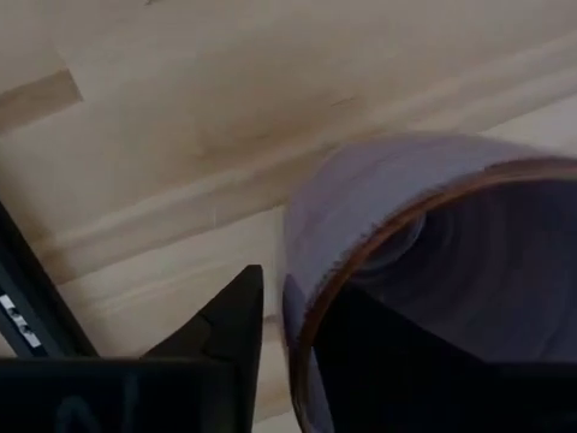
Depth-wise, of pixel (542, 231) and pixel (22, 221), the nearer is pixel (542, 231).
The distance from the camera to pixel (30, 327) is 15.8 cm.
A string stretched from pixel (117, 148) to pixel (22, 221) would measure 5.5 cm.
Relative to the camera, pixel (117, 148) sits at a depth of 15.4 cm.
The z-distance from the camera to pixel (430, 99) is 16.2 cm.
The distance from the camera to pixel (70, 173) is 15.5 cm.
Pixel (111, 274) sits 17.1 cm from the camera.
